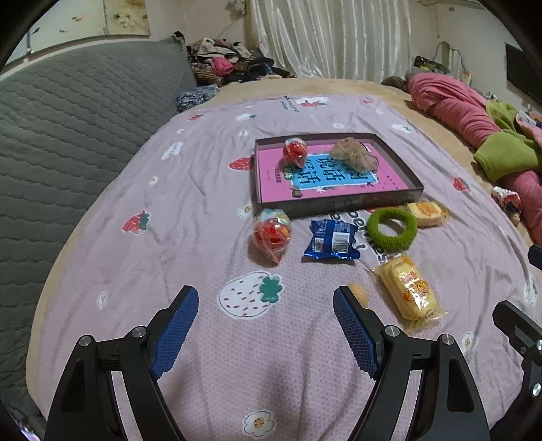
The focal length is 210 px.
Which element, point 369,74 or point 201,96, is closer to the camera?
point 201,96

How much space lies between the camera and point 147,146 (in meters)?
0.58

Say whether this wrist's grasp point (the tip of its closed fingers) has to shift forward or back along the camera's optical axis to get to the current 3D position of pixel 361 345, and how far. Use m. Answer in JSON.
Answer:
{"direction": "back", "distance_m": 0.056}

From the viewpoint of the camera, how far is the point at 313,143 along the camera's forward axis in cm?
46.3

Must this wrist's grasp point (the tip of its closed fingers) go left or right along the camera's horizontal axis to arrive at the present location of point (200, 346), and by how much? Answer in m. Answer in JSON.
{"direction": "left", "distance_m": 0.073}

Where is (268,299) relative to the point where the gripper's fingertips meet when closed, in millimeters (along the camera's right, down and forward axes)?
(1, 42, 101)

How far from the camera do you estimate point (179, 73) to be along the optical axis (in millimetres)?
1006

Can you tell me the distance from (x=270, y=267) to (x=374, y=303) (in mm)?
136

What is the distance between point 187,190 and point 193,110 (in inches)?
25.86

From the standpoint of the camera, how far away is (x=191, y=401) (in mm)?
152

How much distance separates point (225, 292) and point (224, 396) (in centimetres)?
12.3

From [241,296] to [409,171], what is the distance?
38.5cm

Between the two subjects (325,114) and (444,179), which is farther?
(325,114)

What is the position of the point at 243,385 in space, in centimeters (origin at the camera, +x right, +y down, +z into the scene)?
(-2.4, 15.2, 16.6)

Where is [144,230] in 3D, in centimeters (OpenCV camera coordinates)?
(-21.7, -0.3, 32.1)

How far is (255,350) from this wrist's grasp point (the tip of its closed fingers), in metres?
0.11

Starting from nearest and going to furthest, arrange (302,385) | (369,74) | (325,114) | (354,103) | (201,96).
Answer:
(302,385)
(325,114)
(354,103)
(201,96)
(369,74)

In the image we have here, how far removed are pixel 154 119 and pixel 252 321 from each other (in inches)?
39.37

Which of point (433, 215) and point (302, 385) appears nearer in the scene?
point (302, 385)

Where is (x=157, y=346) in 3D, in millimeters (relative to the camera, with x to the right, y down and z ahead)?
(-43, 45, 64)

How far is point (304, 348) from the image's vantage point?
188mm

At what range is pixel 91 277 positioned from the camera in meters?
0.25

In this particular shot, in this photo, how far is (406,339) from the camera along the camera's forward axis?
0.207 feet

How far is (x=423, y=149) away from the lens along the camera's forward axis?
43.1 cm

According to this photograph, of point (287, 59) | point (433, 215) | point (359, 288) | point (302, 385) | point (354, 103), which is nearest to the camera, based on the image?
point (302, 385)

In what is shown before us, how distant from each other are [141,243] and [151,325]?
0.28 metres

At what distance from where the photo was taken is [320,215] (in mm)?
326
